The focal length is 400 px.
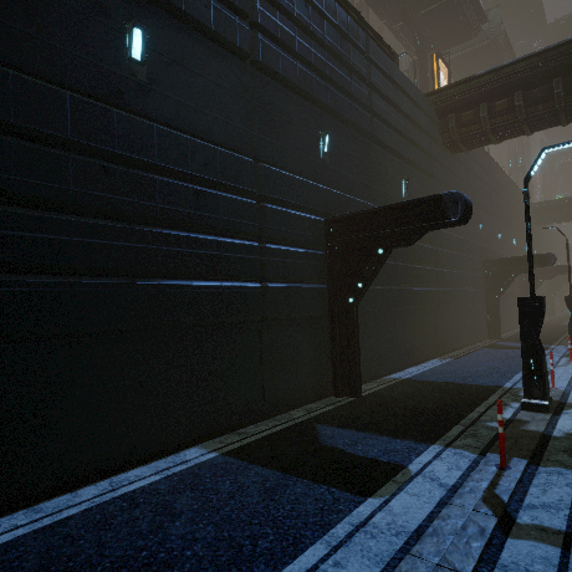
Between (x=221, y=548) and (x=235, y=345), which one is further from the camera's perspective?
(x=235, y=345)

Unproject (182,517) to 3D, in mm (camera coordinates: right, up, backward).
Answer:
(-1271, -2832, -4678)

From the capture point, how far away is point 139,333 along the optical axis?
264 inches

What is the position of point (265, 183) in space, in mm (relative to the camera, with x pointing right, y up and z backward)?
(-503, 2375, -9368)

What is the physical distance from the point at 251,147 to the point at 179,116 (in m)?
2.12

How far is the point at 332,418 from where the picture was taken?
8.84 metres

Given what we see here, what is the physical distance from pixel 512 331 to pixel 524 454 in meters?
27.9

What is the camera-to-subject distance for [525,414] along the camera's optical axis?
28.3ft

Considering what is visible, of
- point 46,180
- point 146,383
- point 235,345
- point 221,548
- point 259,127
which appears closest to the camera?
point 221,548

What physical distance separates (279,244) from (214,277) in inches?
95.1

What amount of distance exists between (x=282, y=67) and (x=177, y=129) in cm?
401

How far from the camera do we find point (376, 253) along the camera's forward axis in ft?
34.4

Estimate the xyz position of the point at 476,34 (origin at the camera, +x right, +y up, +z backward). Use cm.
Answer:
(1485, 1966, -3293)

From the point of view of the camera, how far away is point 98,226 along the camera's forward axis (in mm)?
6071

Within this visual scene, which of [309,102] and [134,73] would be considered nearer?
[134,73]

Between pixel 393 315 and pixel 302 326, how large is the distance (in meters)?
5.77

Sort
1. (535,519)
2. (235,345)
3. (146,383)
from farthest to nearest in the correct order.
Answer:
(235,345)
(146,383)
(535,519)

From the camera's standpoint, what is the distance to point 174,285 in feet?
23.3

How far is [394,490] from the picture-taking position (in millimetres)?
5307

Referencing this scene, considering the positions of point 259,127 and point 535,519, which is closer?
point 535,519

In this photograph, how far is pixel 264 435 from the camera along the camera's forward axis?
305 inches

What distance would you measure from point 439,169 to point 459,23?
62.1 ft

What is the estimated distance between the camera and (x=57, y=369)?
18.4ft
